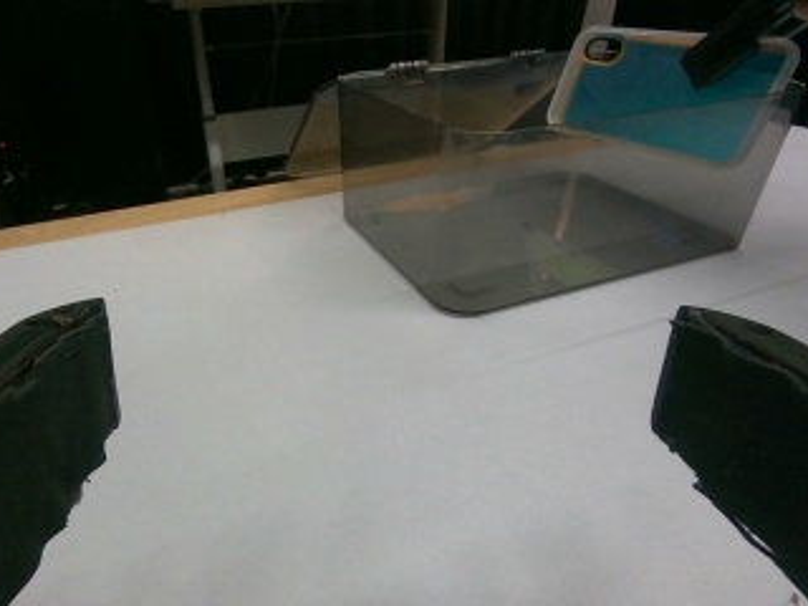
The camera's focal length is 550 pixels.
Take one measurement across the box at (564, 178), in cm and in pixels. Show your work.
True size ≈ 25.6 cm
Edge pixels: (345, 197), (773, 160)
Apparent size = √((773 − 345)² + (197 − 160)²) = 430 px
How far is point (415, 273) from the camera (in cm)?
31.4
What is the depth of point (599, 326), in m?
0.284
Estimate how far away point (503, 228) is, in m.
0.270
